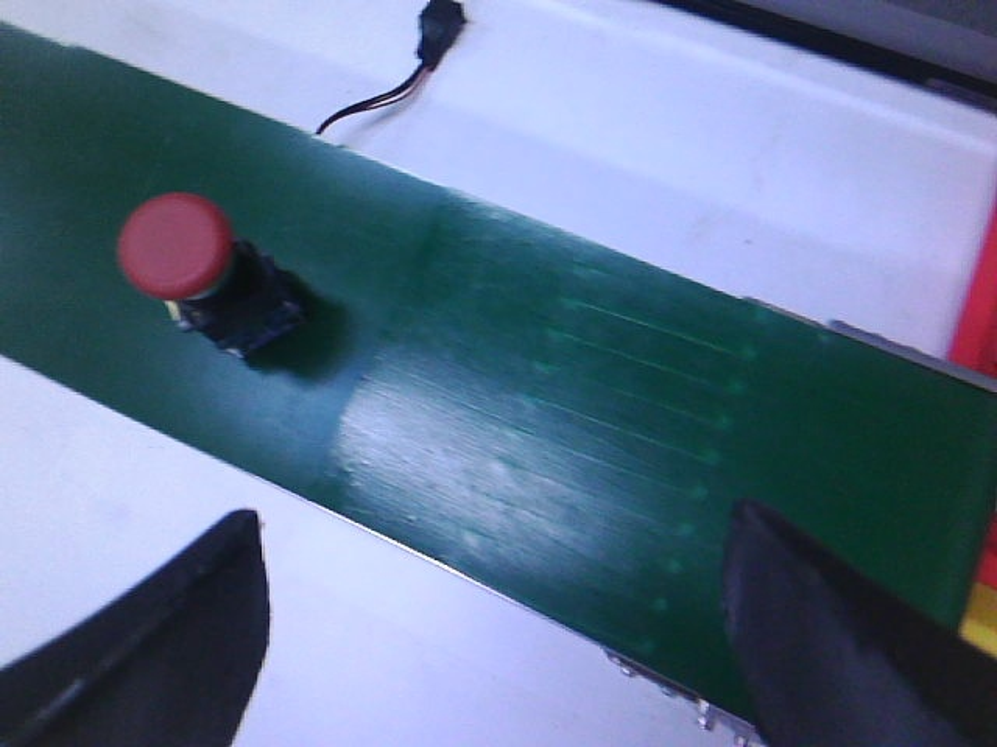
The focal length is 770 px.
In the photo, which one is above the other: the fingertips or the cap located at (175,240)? The cap located at (175,240).
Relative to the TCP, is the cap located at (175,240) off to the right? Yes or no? No.
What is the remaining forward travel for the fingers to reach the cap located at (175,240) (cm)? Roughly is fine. 16 cm.
